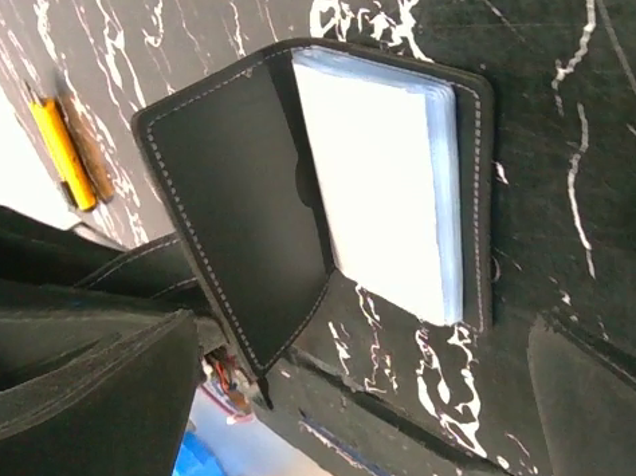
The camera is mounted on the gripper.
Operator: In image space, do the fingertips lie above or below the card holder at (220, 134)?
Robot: In the image, the fingertips are below the card holder at (220, 134).
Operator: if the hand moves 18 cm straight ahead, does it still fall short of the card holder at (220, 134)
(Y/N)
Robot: N
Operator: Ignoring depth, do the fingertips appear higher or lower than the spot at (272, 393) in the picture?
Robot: The fingertips are higher in the picture.
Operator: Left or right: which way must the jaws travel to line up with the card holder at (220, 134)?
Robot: The card holder at (220, 134)? left.
